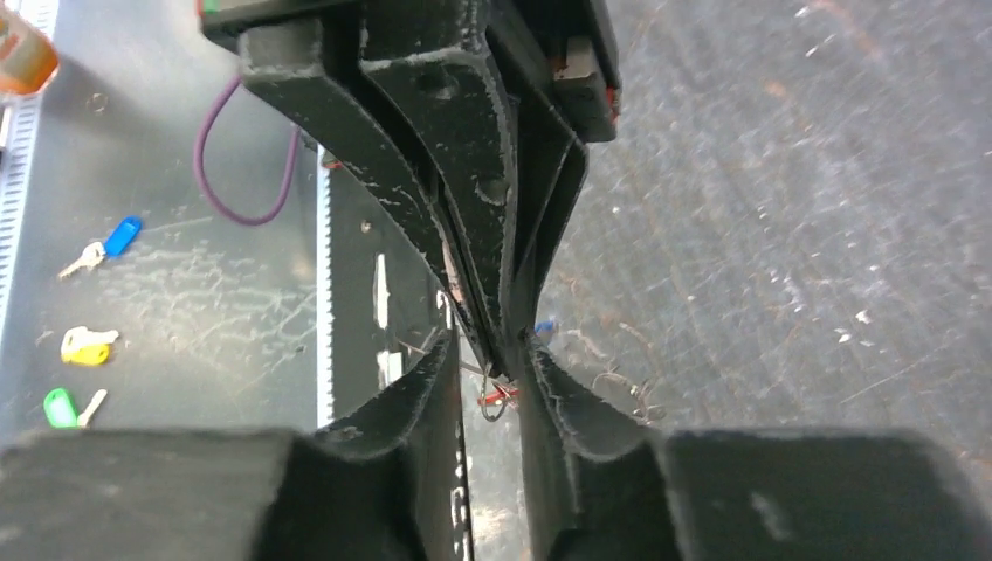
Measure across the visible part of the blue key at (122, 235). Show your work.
True size ≈ 4.9 cm
Endpoints: (107, 255), (138, 217)
Size in the image = √((138 − 107)² + (255 − 217)²) = 49 px
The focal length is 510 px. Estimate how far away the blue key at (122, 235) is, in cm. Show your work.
Depth = focal length × true size ÷ size in the image = 510 × 4.9 ÷ 49 = 51.0 cm
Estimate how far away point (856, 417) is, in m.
0.41
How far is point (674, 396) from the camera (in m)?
0.43
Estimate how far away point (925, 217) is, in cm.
44.2
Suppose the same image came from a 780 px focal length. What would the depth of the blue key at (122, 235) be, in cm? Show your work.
Depth = focal length × true size ÷ size in the image = 780 × 4.9 ÷ 49 = 78.0 cm
